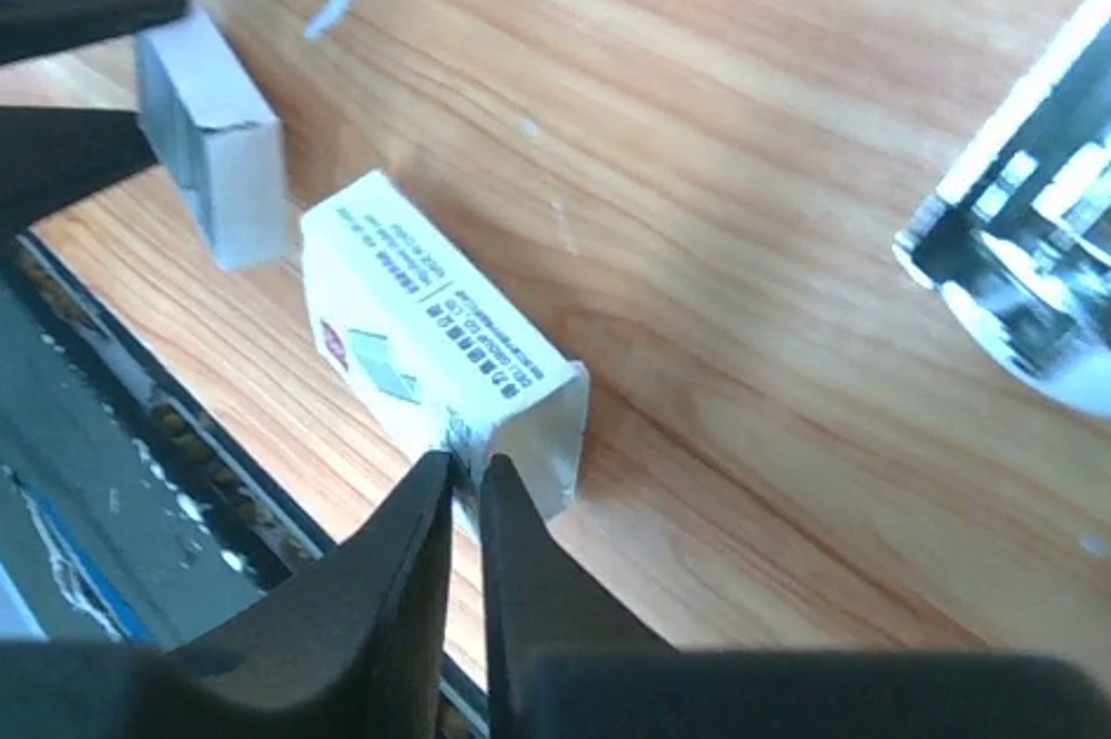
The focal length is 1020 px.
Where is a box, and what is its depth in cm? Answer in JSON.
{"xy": [455, 370], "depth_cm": 14.0}
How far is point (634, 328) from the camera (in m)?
0.143
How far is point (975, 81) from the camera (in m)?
0.104
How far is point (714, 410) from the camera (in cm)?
13.5
